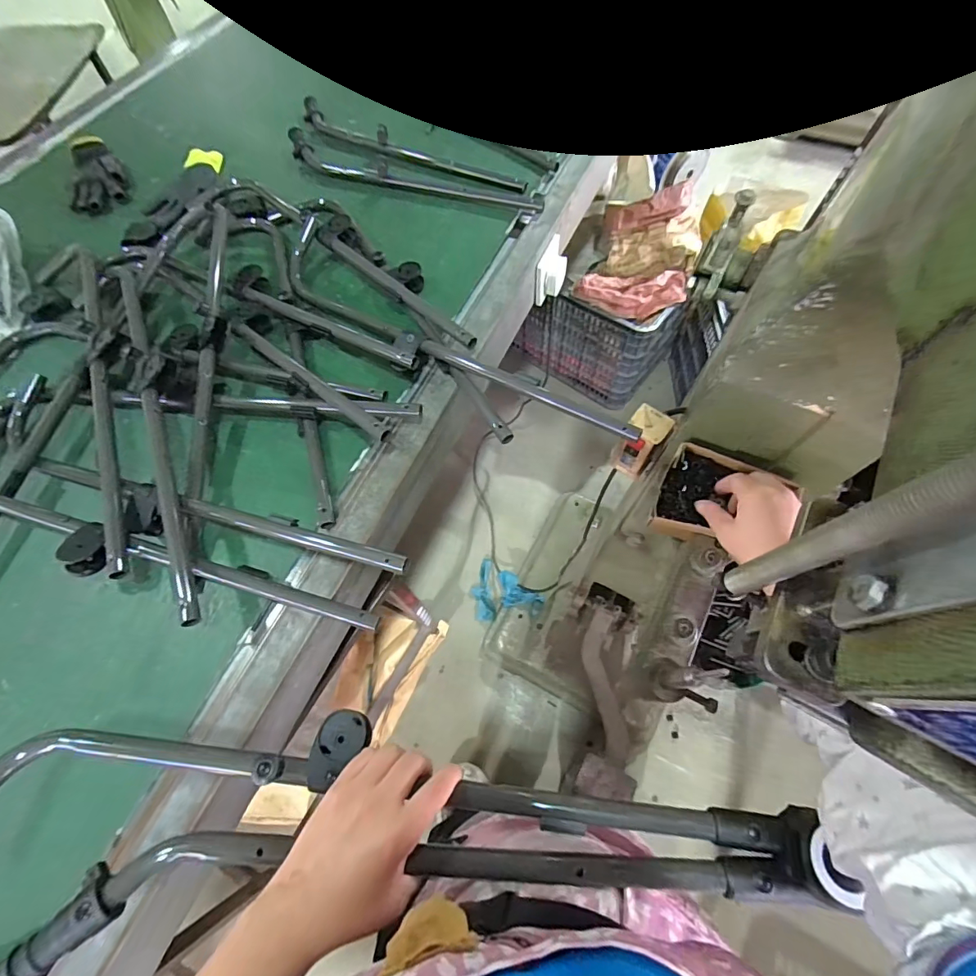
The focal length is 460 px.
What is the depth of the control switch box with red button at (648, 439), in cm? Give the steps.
Opposite edges: (658, 410), (626, 474)
Physical size ≈ 9.9 cm
Apparent size = √((658 - 626)² + (474 - 410)²) = 72 px
Depth = focal length · physical size / apparent size = 460 · 9.9 / 72 = 63.2 cm
